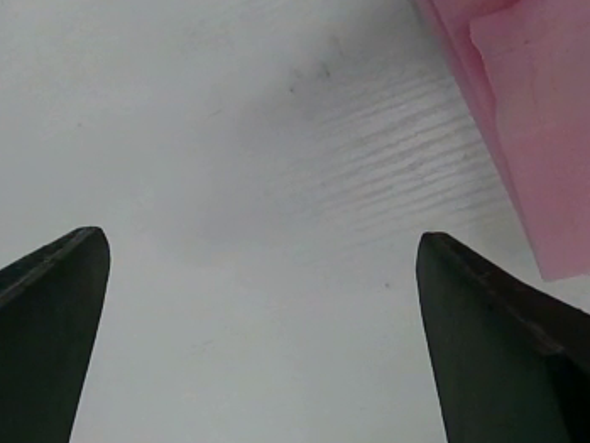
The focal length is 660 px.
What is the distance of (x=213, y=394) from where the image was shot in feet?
0.97

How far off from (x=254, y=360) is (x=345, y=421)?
4.5 centimetres

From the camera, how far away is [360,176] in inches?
8.80

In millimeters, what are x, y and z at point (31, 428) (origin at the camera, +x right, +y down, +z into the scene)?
(-43, 34, 110)

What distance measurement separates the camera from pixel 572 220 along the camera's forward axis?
21.0cm

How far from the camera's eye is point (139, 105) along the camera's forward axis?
0.23m

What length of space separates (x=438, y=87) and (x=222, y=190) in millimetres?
87

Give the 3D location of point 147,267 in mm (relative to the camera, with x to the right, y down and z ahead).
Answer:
(-60, 19, 270)

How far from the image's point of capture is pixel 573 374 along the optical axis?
7.4cm

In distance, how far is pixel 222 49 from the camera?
215mm

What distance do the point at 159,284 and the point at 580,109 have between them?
171 mm

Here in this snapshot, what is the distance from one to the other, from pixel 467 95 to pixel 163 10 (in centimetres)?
10.2

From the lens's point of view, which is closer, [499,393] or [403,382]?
[499,393]

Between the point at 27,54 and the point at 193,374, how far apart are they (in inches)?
5.87

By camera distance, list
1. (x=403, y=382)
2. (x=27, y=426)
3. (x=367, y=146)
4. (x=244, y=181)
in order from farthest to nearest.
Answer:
(x=403, y=382)
(x=244, y=181)
(x=367, y=146)
(x=27, y=426)

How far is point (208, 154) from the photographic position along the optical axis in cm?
23.6

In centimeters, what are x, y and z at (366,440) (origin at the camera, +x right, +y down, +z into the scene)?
(2.9, 9.1, 28.3)

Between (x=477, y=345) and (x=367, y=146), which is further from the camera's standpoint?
(x=367, y=146)

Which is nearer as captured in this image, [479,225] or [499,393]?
[499,393]

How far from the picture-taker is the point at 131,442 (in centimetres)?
32.8

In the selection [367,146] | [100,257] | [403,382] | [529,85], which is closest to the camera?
[100,257]

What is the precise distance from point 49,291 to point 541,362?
0.08 metres

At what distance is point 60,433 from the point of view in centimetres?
12.5
